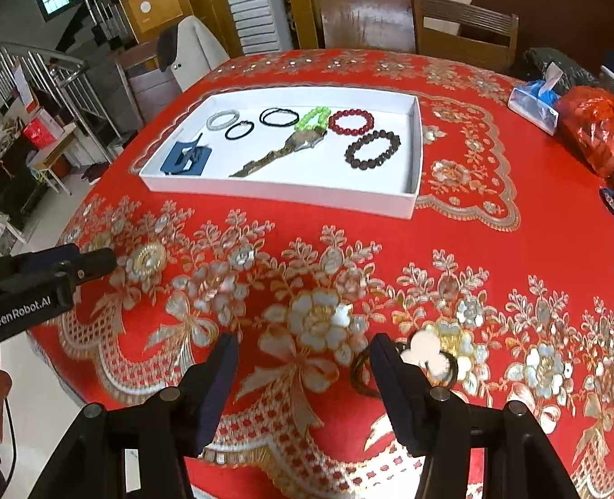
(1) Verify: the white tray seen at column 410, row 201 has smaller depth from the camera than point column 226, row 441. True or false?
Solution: False.
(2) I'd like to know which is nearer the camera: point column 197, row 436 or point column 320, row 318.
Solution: Point column 197, row 436.
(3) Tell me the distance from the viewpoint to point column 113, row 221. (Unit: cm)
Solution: Approx. 32 cm.
